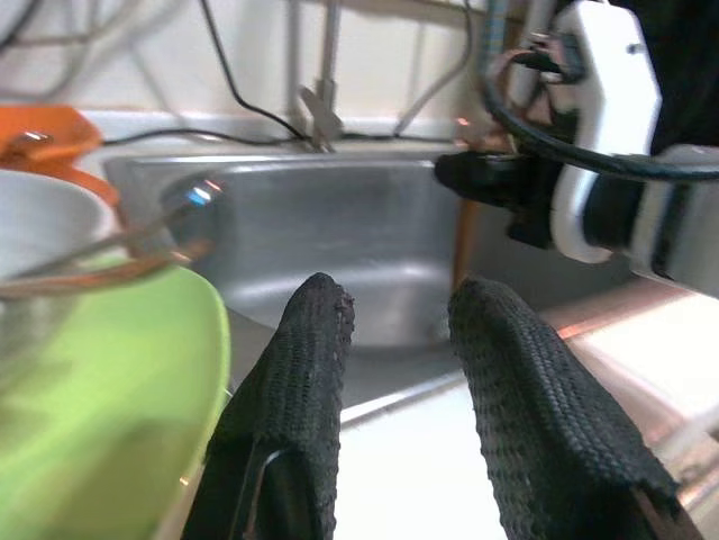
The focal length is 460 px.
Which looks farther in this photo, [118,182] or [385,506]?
[118,182]

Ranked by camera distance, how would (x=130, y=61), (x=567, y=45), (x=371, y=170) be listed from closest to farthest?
(x=567, y=45) → (x=130, y=61) → (x=371, y=170)

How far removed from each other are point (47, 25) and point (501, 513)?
0.585 meters

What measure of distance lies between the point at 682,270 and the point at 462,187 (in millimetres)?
104

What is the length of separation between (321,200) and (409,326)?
0.690 feet

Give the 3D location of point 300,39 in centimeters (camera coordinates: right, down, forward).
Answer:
(-8.5, -30.7, 59.7)

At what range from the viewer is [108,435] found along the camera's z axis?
14.7cm

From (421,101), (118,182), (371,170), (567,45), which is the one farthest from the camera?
(421,101)

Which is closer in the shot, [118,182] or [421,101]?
[118,182]

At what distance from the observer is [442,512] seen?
158 mm

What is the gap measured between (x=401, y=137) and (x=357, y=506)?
655 mm

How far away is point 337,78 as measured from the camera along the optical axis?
0.650m

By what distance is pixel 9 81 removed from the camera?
1.506ft

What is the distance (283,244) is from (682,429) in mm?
467

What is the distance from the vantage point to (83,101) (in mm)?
505

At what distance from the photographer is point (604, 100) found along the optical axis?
0.633ft

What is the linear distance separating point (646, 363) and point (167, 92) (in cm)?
56.3

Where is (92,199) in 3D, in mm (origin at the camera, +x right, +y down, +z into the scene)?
(-103, -27, 170)

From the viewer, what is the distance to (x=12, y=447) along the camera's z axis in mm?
140

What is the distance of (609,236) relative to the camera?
0.206 m

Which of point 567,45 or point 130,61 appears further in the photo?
point 130,61

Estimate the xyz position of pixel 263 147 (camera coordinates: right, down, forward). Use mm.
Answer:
(-133, -162, 594)

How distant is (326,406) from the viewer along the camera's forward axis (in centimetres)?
6.6
